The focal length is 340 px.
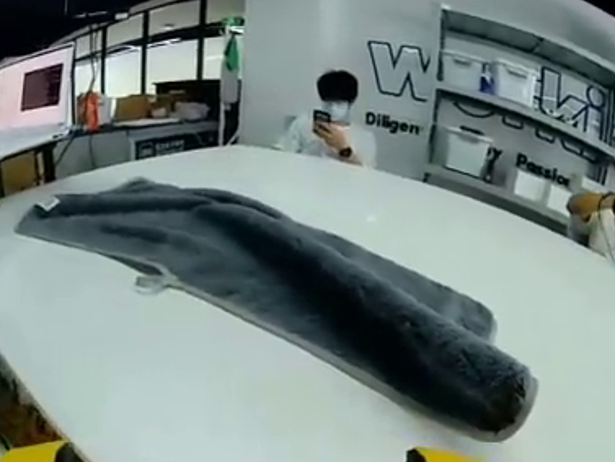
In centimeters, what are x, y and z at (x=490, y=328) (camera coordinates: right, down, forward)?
(22.0, 10.3, 35.4)

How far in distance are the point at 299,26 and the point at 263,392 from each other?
2938mm

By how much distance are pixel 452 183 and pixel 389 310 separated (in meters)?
2.422

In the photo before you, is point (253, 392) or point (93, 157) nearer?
point (253, 392)

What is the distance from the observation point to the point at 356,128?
72.75 inches

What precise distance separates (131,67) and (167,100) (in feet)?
6.450

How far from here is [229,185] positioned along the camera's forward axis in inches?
29.80

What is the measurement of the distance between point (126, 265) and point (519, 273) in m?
0.633

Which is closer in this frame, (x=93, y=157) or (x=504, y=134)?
(x=93, y=157)

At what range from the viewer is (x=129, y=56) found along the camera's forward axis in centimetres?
405.0

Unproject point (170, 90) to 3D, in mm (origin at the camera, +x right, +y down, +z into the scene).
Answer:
(-1585, -1796, 3771)

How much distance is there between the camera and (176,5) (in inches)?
139.65

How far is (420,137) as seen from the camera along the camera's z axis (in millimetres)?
2640

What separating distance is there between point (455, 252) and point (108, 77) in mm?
5496

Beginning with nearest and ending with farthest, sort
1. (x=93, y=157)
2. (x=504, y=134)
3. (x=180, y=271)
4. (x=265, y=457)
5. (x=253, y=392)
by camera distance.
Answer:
1. (x=265, y=457)
2. (x=253, y=392)
3. (x=180, y=271)
4. (x=93, y=157)
5. (x=504, y=134)

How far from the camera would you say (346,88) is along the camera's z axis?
175.6cm

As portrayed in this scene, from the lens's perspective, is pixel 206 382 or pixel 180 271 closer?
pixel 206 382

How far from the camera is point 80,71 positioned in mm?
4400

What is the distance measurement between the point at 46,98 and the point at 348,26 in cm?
254.1

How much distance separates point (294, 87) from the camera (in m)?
2.715

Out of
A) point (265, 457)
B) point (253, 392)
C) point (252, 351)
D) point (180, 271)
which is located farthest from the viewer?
point (180, 271)

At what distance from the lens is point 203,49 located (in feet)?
11.978

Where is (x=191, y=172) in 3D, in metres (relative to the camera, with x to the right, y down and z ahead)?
(-0.297, -0.161, 0.862)
